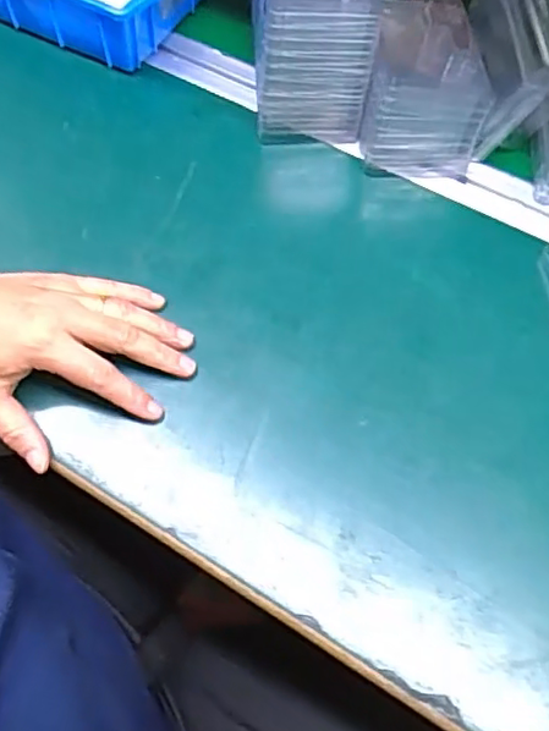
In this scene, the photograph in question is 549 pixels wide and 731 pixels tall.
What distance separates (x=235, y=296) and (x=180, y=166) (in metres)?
0.114

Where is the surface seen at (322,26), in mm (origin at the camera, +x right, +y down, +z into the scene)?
(30, -213, 432)

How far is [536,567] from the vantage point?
41.2 cm

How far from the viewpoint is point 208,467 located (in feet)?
1.447

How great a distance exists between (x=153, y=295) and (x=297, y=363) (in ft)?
0.344

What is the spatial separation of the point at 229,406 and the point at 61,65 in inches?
13.00

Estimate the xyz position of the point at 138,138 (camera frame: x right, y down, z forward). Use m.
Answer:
(-0.103, -0.173, 0.527)

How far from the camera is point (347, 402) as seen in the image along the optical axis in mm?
447

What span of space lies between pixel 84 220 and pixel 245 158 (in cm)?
12.6

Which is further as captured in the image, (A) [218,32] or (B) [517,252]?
(A) [218,32]

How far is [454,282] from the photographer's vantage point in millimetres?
479

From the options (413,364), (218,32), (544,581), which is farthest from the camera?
(218,32)

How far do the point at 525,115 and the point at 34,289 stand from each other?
0.348 m

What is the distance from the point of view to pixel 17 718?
0.249 metres

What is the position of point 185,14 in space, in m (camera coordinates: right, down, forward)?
(-0.073, -0.289, 0.561)

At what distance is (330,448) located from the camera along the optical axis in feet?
1.449

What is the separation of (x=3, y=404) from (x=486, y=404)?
0.947ft

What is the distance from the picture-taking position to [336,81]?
0.471m

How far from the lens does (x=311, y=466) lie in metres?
0.440

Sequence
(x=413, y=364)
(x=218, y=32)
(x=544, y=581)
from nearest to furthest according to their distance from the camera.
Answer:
(x=544, y=581), (x=413, y=364), (x=218, y=32)

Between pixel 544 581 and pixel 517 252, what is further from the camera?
pixel 517 252

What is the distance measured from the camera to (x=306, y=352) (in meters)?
0.461

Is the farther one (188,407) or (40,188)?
(40,188)
